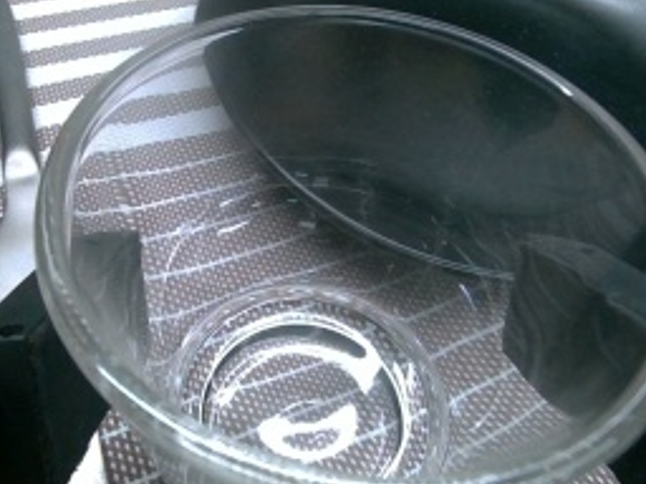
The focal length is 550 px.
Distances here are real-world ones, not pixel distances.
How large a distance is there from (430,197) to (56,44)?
163mm

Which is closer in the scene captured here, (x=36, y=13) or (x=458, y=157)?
(x=458, y=157)

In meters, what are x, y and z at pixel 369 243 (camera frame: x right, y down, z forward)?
(0.011, 0.000, 0.139)

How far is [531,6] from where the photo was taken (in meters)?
0.243

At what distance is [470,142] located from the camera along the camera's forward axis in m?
0.117

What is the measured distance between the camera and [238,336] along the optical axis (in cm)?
12.7

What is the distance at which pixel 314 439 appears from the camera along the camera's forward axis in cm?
11.1

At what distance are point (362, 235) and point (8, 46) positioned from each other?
6.16 inches

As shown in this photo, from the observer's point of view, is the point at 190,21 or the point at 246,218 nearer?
the point at 246,218

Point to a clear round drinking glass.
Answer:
(367, 273)

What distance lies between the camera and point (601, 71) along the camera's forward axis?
0.222 meters

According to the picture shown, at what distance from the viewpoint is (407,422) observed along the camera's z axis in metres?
0.111

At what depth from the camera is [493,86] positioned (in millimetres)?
110

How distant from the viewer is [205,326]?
122mm

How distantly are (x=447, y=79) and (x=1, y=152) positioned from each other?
0.140 metres

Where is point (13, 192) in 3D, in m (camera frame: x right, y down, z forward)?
(-0.093, -0.015, 0.157)

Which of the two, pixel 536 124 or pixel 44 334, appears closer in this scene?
pixel 44 334
